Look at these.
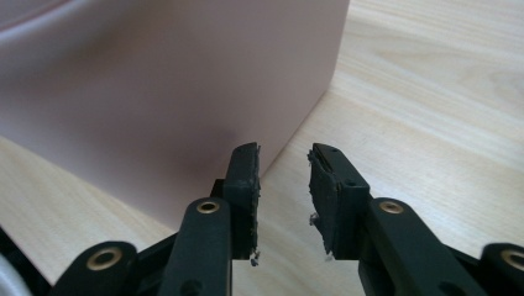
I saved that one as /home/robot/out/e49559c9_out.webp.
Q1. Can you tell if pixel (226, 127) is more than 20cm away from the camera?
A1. Nope.

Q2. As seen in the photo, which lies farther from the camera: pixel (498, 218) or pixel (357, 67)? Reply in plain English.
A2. Pixel (357, 67) lies farther out.

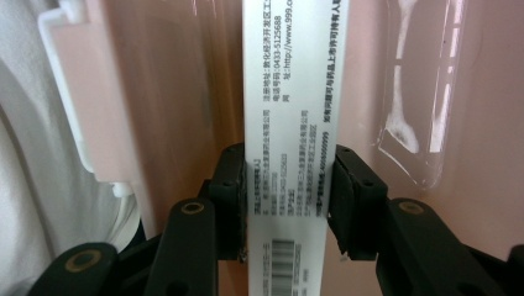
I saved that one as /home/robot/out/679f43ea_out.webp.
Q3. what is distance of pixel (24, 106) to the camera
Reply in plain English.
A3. It's 15.9cm away.

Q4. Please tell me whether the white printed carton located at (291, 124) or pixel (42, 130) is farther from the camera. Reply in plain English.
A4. It's pixel (42, 130).

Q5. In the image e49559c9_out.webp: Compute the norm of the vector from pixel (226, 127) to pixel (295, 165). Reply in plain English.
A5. Around 8.5cm, point to point.

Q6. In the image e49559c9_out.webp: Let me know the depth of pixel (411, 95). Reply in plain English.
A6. 18.2cm.

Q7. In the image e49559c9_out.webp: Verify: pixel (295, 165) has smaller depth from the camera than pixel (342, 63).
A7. Yep.

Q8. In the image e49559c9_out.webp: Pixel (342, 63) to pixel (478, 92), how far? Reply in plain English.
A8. Close to 9.2cm.

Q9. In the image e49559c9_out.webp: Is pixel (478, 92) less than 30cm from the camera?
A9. Yep.

